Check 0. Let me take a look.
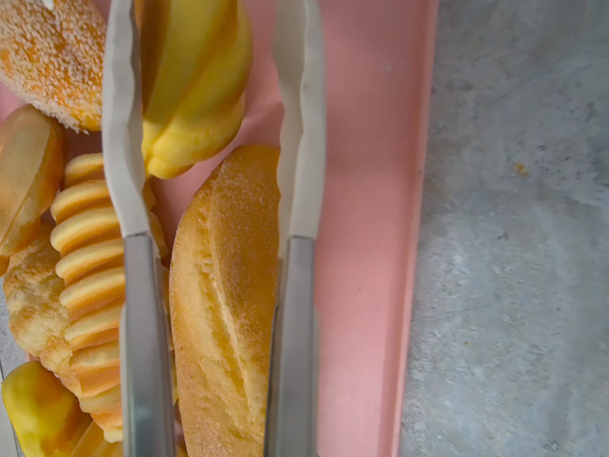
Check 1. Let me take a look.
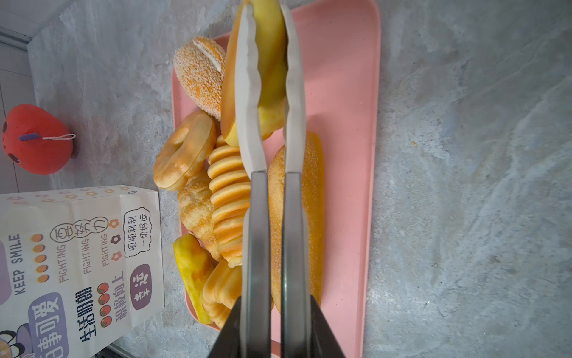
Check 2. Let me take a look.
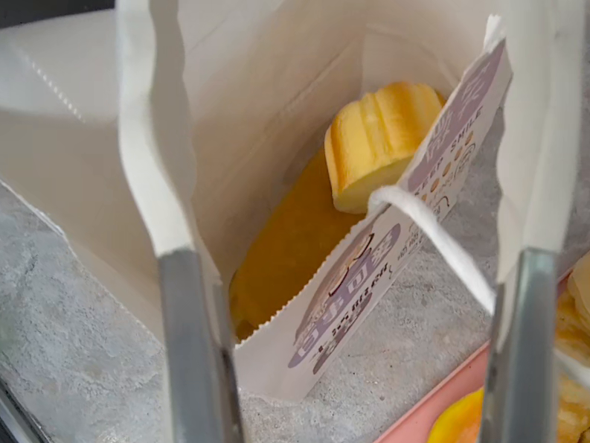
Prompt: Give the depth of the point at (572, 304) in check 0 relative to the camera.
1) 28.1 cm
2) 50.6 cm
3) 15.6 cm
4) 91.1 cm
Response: 3

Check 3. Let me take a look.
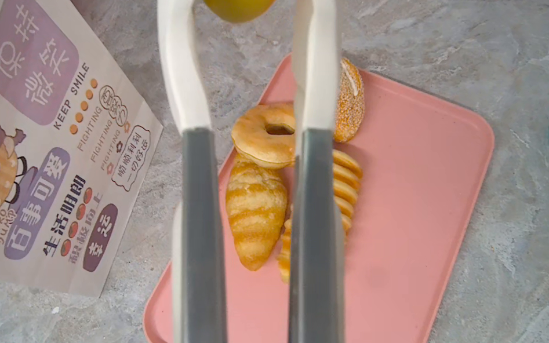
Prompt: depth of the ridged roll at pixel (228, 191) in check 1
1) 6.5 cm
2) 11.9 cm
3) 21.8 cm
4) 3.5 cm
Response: 3

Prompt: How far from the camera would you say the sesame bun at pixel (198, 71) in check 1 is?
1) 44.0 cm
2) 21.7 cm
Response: 2

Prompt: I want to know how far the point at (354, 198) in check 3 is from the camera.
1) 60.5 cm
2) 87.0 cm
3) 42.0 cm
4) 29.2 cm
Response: 3

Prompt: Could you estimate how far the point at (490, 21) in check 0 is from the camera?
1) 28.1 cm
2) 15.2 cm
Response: 2

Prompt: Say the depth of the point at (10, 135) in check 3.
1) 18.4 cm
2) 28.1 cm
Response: 2

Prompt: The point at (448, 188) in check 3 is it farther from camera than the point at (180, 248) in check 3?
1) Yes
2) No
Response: 1

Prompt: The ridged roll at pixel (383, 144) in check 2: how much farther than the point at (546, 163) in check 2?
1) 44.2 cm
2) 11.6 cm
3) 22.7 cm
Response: 3

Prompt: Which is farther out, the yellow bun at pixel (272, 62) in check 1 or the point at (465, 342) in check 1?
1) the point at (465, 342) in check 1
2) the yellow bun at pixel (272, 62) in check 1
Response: 1

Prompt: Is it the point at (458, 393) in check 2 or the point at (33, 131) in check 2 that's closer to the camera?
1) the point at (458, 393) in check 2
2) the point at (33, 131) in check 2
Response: 2

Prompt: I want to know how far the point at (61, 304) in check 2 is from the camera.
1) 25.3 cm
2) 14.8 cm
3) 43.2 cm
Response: 3

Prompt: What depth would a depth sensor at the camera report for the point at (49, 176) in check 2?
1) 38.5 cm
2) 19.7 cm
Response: 2

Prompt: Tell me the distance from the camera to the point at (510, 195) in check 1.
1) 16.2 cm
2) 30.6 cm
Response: 1

